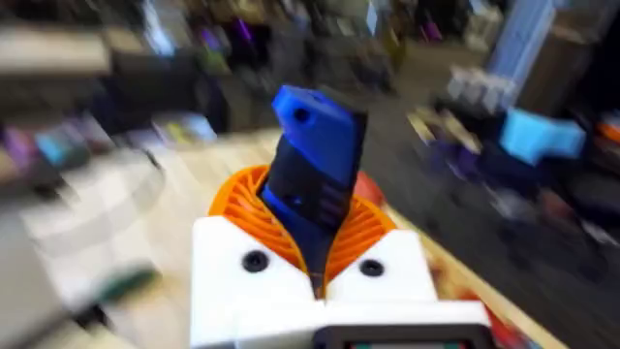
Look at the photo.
Tell me the distance between the camera and the spot at pixel (392, 143).
12.1 ft
Please report how much more distance separates the camera from the spot at pixel (263, 128) than from the spot at pixel (90, 43).
3.7 ft
which of the spot at pixel (484, 230) and the spot at pixel (418, 100) does the camera see from farther away
the spot at pixel (418, 100)
Estimate depth: the spot at pixel (455, 87).
12.6 ft
what depth is the spot at pixel (175, 40) at
7.0 ft
How far off is the spot at pixel (392, 143) from the spot at pixel (175, 40)?
7.6 ft
Distance of the spot at pixel (455, 87) relative to the spot at pixel (90, 43)?
11.0 ft
